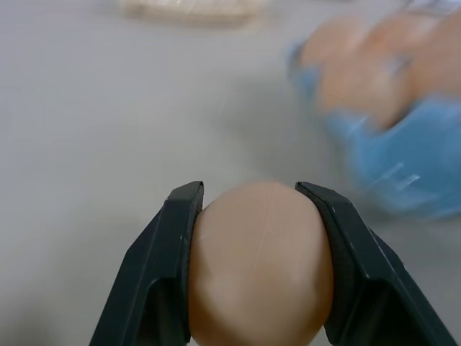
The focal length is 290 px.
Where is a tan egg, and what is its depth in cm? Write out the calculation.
Position in the image: (336, 37)
Opposite edges: (301, 50), (364, 28)
Size in pixels = sqrt((364 - 301)**2 + (50 - 28)**2) = 67 px
Physical size ~ 3.8 cm
Depth = focal length * physical size / size in pixels = 290 * 3.8 / 67 = 16.4 cm
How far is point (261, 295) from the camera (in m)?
0.062
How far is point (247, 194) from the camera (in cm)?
8.1
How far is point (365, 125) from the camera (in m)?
0.130
